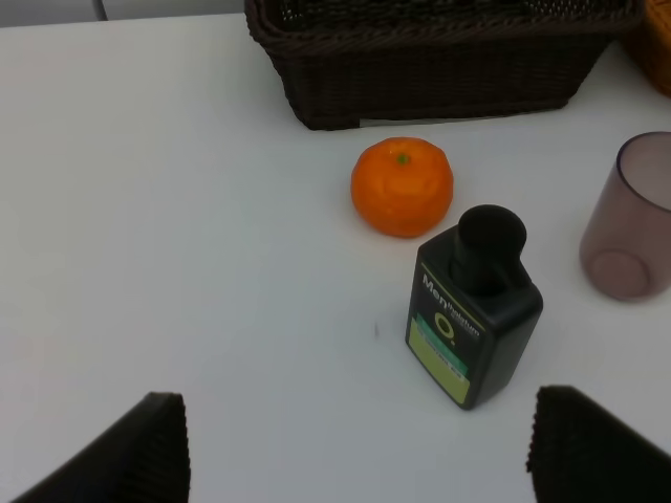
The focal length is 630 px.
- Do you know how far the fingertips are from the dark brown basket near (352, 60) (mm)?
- approx. 386 millimetres
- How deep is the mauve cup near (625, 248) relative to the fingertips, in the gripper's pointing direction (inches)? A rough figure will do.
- approx. 10 inches
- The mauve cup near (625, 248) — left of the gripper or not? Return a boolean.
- false
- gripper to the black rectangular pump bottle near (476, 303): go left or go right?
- right
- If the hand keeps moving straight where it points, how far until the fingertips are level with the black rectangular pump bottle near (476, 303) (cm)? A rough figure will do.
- approx. 18 centimetres
